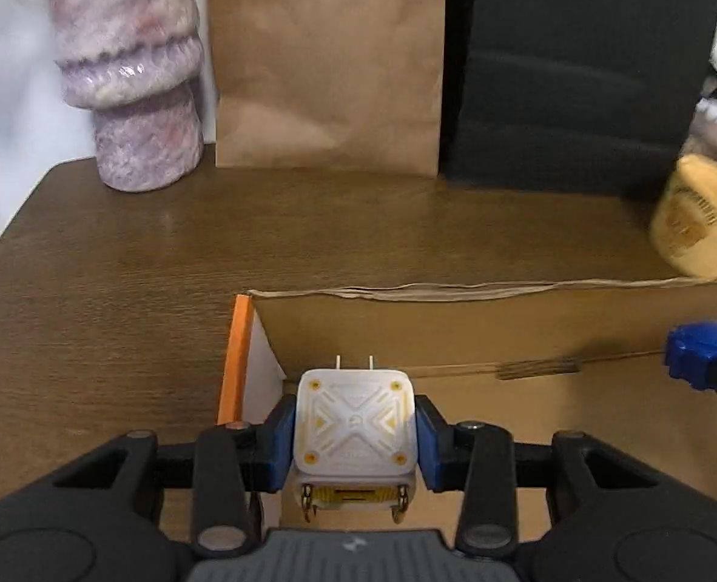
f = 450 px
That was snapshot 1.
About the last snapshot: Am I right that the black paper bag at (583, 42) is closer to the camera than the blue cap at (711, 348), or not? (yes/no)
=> no
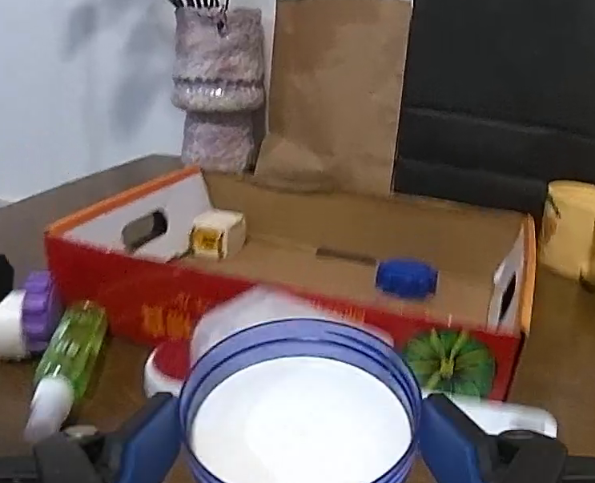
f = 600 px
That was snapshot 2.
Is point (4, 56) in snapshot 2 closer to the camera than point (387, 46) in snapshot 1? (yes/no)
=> no
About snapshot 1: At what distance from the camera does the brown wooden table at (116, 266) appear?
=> 31.1cm
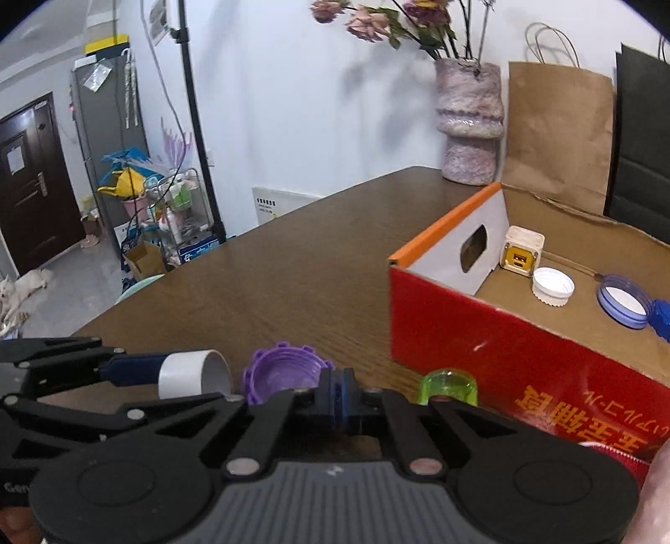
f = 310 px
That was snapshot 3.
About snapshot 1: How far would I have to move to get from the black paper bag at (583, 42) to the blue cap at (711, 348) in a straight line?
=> 28.1cm
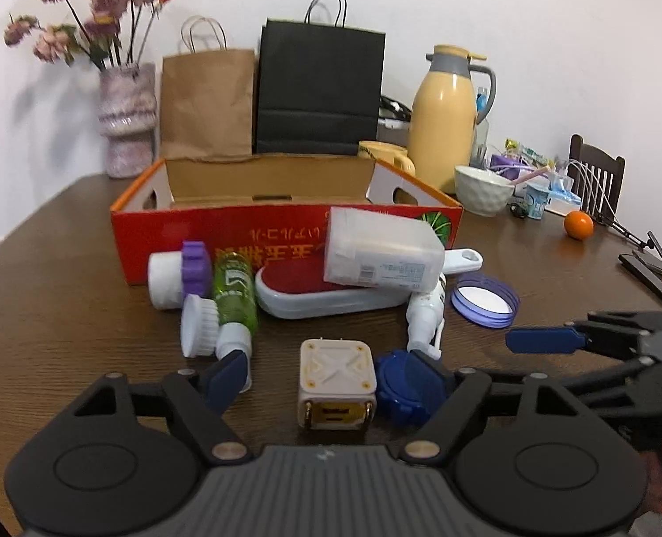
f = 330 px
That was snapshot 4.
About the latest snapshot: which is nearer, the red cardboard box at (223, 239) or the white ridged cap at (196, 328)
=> the white ridged cap
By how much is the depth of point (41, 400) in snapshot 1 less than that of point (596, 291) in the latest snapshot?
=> 11.6cm
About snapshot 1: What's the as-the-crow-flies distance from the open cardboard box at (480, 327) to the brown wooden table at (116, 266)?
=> 26.4cm
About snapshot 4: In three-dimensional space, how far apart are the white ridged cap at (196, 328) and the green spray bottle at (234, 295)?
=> 4.0cm
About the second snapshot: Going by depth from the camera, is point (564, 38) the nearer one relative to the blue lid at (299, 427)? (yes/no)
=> no
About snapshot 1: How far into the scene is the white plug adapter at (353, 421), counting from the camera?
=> 12.9cm
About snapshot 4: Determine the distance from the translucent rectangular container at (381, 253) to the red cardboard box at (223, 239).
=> 12.6cm
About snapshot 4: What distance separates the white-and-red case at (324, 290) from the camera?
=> 23.9cm
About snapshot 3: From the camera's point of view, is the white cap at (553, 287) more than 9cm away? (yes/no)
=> yes
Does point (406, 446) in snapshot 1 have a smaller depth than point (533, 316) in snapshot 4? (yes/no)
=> yes
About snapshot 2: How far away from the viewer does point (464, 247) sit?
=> 52.3cm
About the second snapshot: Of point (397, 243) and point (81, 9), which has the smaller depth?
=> point (397, 243)
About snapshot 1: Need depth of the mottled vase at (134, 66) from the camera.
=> 28.9cm
